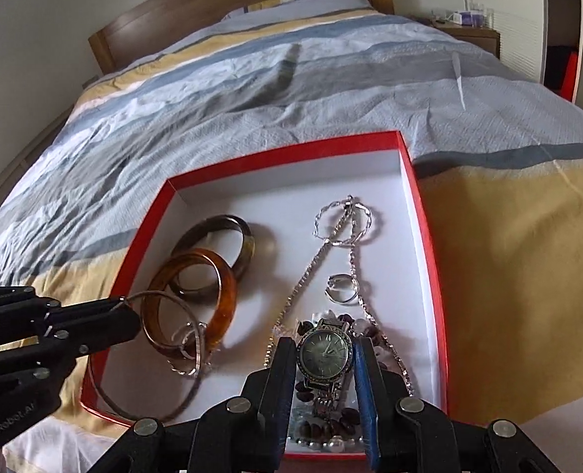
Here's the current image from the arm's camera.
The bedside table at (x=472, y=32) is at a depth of 1.120 m.
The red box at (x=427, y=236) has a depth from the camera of 0.142 m.
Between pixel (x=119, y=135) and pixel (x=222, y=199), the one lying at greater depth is pixel (x=119, y=135).
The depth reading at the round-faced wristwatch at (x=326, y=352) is 0.113 m.
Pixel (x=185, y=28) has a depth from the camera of 1.457 m.
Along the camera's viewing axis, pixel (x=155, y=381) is 0.173 m out.
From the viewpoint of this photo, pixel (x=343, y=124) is 0.299 m away.
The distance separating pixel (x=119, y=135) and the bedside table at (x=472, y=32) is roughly 1.615 m.
